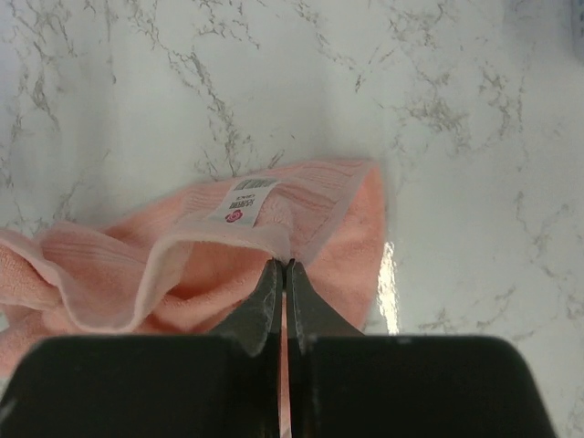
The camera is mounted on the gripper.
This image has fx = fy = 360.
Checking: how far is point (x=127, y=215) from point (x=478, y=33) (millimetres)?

309

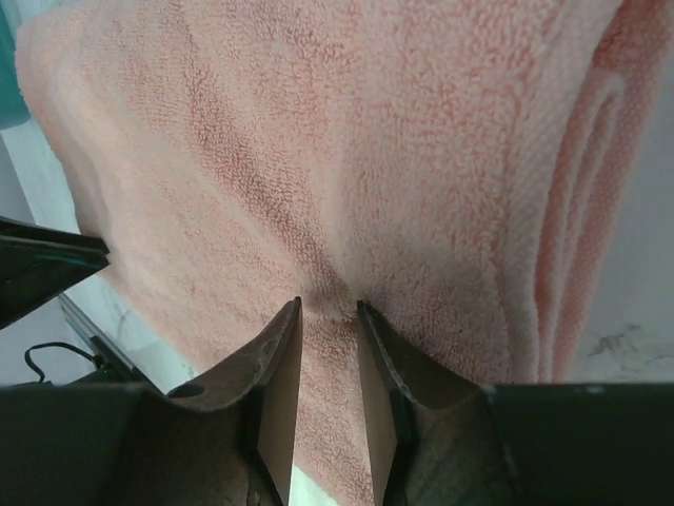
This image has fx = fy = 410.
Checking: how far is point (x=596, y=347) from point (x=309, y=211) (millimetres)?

92

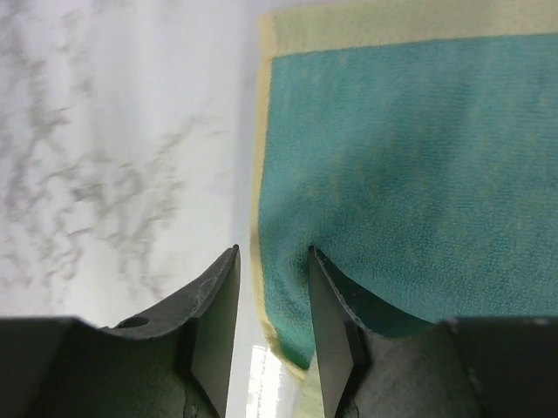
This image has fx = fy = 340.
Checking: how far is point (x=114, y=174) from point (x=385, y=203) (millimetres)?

144

